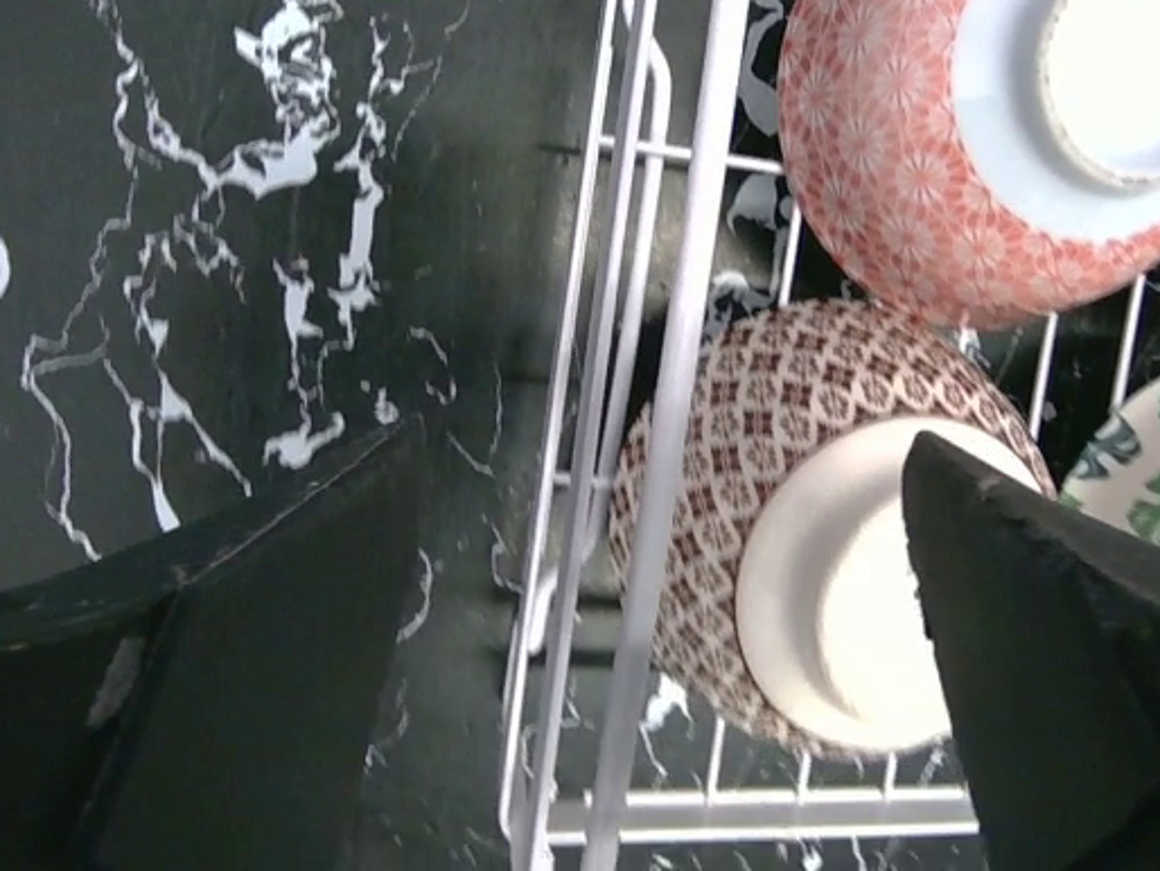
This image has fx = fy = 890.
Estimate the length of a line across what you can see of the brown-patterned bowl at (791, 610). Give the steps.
True size ~ 10.3 cm
Edge pixels: (746, 733), (921, 326)
Apparent size = sqrt((921 - 746)**2 + (733 - 326)**2) = 443 px
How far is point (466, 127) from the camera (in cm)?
24.8
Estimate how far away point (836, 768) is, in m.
0.296
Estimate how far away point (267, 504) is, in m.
0.106
